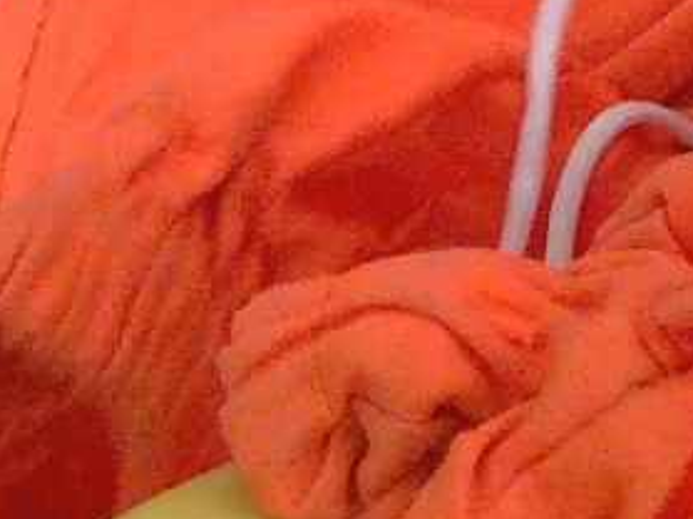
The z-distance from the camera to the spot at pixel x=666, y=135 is twenty centimetres.
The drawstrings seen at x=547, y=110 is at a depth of twenty centimetres.
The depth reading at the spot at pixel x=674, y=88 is twenty-one centimetres.
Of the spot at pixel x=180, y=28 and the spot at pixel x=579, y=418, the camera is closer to the spot at pixel x=579, y=418.
